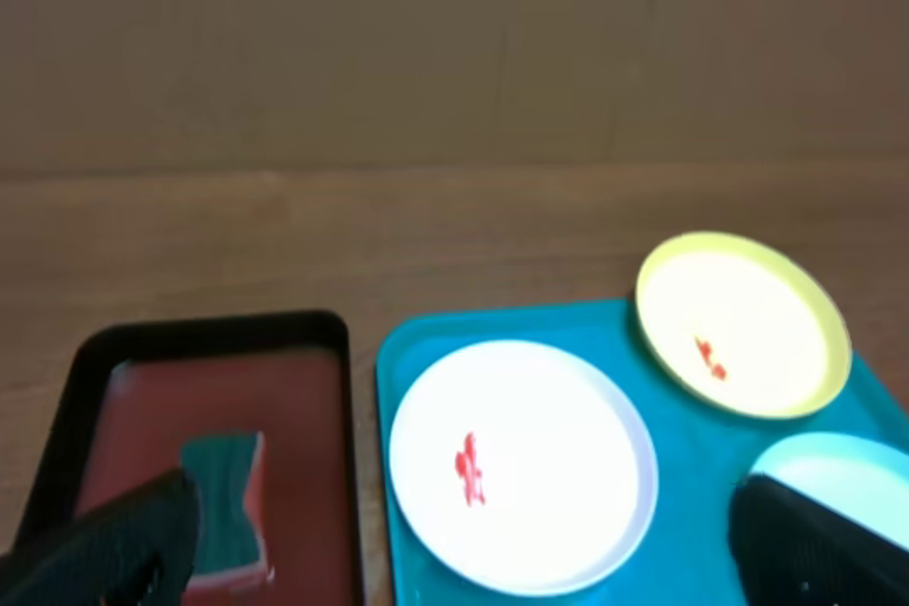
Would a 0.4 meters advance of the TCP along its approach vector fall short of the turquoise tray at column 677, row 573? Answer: nope
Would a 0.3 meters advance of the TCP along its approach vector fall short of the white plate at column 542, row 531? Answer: nope
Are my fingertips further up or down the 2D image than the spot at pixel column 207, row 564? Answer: up
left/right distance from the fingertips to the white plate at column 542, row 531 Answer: right by 0.05 meters
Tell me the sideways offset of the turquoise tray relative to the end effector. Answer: right by 0.14 meters
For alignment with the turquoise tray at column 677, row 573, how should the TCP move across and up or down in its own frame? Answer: right by 0.14 meters / down by 0.24 meters
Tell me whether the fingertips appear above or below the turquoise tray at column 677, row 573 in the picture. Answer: above
